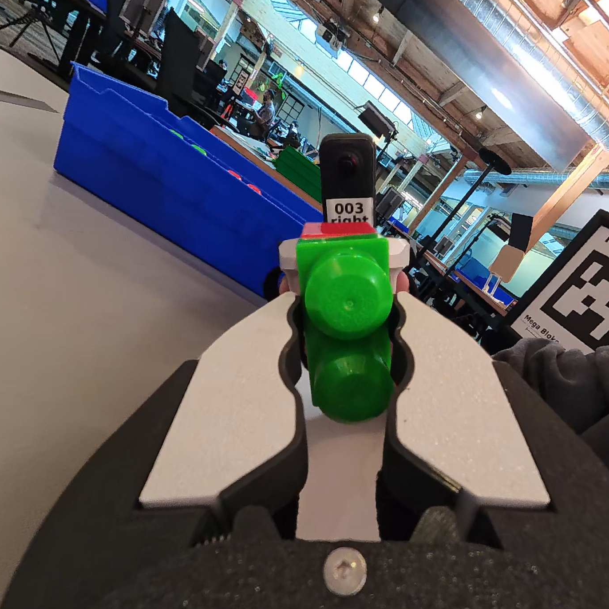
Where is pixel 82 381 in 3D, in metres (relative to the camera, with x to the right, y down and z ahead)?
(-0.118, 0.043, 0.213)

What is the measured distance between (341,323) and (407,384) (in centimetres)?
3.1

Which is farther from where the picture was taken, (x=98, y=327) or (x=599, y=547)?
(x=98, y=327)

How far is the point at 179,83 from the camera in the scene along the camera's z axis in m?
2.125

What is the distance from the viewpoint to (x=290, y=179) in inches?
69.70

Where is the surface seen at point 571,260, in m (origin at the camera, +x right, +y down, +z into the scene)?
(0.552, -0.090, 0.672)

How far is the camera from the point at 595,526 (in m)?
0.050

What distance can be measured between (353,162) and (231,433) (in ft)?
0.841

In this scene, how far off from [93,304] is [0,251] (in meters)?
0.062

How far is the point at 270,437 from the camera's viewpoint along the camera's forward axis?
0.072 meters

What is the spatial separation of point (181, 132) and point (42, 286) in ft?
1.294

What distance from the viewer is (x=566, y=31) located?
3129 mm

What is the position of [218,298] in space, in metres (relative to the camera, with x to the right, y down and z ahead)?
(-0.083, -0.004, 0.382)

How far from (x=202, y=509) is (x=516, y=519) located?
5.2cm

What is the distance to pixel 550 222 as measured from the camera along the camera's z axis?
3775 millimetres

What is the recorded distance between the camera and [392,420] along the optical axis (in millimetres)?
73

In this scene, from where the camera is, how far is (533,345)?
1.520ft

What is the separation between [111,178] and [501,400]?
1.424 feet

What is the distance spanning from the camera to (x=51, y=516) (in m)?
0.064
